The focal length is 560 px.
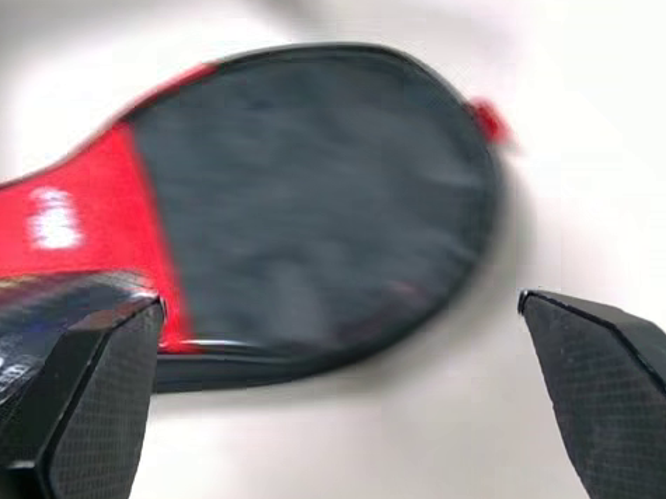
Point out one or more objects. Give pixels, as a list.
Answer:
- case [307,209]

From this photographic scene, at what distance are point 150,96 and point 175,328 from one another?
0.13 metres

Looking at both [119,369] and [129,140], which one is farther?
[129,140]

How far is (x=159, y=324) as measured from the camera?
10.1cm

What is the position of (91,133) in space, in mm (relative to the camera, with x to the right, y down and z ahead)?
(-131, -63, 291)

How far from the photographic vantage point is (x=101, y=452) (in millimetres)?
69

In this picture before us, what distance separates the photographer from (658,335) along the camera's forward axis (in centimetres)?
8.0

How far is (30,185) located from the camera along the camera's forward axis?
0.835ft

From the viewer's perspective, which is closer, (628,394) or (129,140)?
(628,394)

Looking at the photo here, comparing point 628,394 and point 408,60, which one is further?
point 408,60

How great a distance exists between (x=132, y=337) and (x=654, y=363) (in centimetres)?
7.3

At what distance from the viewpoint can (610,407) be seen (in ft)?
0.26

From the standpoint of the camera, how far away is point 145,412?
0.09 m

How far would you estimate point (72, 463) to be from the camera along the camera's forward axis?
6.0cm

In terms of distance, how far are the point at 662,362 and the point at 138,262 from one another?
208 mm

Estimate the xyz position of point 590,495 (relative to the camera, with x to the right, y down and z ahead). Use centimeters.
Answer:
(3.9, 3.7, 8.6)

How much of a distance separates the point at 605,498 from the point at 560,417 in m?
0.02

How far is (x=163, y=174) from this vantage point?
259 millimetres
